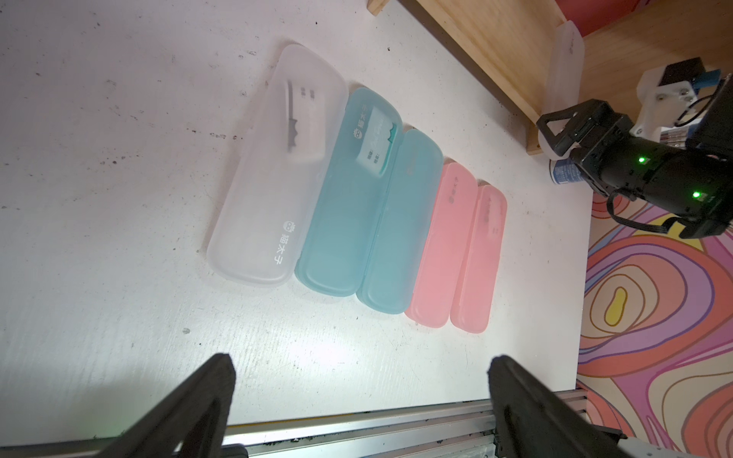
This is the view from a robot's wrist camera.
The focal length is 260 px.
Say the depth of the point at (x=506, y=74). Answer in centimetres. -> approximately 34.4 centimetres
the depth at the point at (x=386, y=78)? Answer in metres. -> approximately 0.324 metres
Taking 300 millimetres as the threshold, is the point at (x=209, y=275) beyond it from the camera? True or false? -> false
